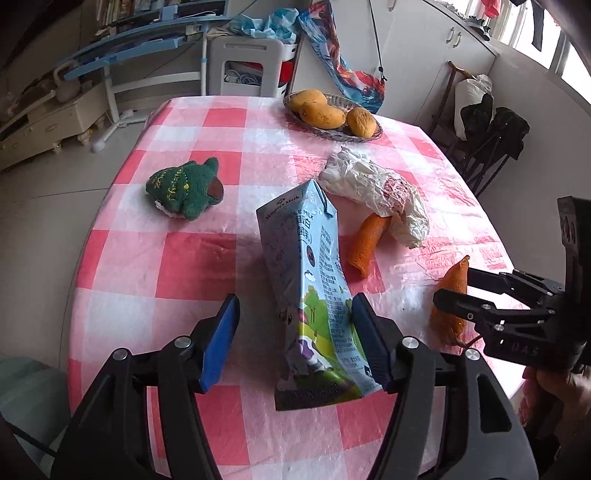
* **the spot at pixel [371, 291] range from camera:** 161 mm
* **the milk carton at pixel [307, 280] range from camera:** 96 mm
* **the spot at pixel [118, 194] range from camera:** 162 mm
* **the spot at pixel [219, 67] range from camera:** 794 mm
